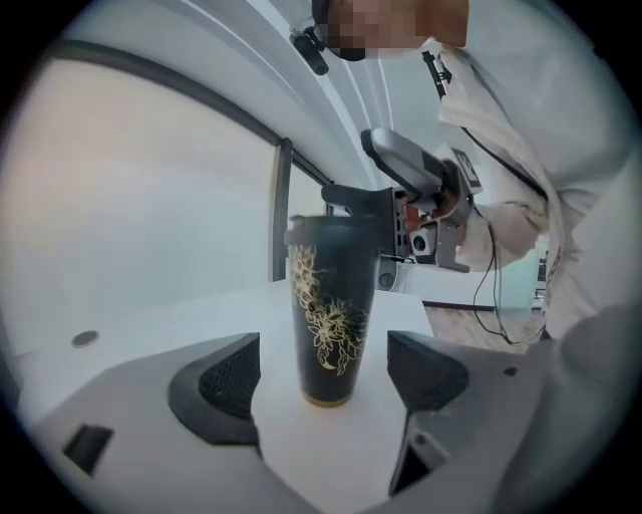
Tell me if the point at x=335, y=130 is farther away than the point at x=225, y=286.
Yes.
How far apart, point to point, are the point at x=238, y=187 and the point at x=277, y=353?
38.9 inches.
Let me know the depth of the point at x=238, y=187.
33.3 inches.
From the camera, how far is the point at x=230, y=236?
32.5 inches.
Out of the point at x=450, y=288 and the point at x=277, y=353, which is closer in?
The point at x=277, y=353.
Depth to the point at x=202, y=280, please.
26.3 inches.
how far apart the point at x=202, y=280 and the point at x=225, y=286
5.8 inches.
